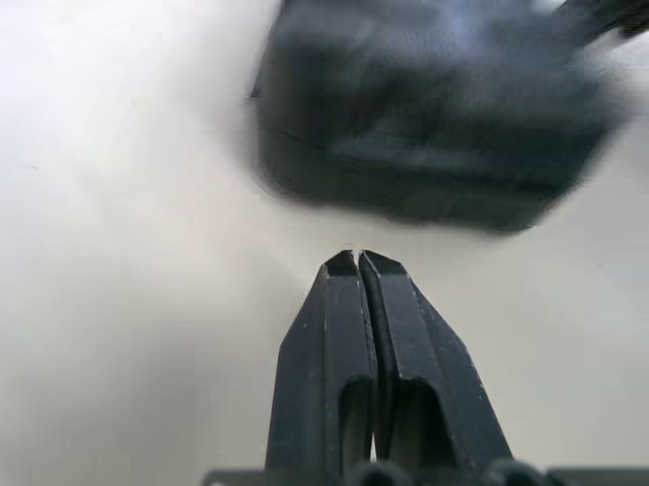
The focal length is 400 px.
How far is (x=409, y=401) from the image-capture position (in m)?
0.061

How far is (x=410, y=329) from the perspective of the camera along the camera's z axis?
0.066 m

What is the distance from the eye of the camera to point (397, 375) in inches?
2.37

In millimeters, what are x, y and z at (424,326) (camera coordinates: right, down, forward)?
(17, 13, 66)

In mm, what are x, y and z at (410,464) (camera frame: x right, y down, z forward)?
(14, 34, 63)

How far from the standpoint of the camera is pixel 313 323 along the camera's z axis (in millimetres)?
69

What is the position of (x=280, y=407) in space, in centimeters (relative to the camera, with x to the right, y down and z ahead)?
(-0.6, 2.3, 5.7)

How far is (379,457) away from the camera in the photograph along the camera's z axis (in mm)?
67

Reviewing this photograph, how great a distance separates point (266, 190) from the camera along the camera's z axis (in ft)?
0.475

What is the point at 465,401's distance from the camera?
0.058 metres

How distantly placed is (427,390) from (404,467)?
0.051ft

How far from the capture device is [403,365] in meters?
0.061

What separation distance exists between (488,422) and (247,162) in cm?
12.2

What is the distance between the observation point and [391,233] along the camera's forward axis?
13.9cm

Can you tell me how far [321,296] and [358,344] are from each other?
1.4 centimetres
